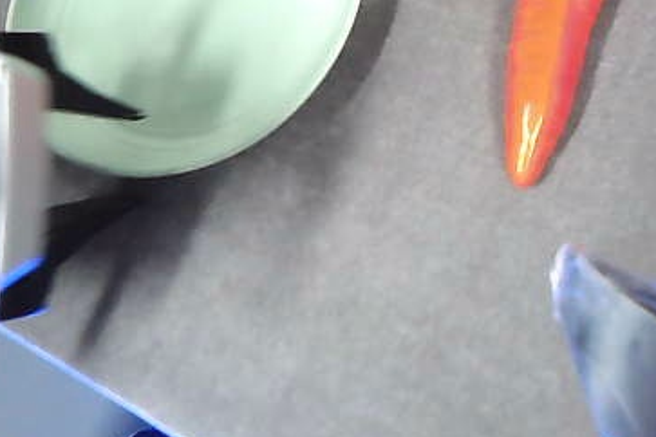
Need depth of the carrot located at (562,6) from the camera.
335 mm
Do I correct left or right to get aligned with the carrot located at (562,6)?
Right
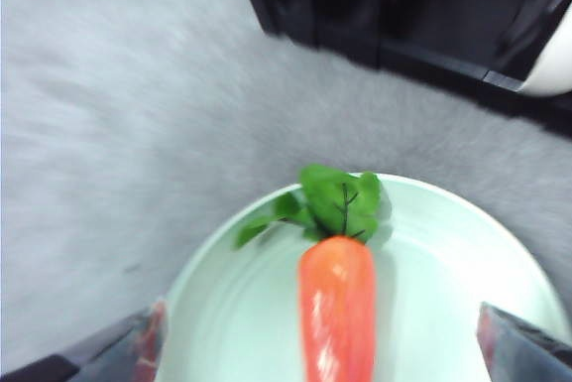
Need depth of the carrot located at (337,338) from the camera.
203 mm
